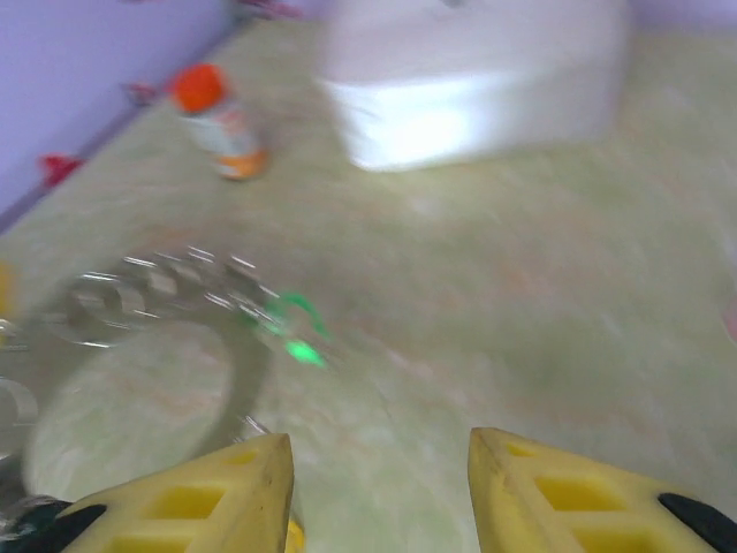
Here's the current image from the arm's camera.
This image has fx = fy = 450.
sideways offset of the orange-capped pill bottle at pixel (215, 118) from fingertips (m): left by 0.150
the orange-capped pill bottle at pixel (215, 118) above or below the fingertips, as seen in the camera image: above
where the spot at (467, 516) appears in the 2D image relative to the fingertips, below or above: below
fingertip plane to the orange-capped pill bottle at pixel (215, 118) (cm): 37.9
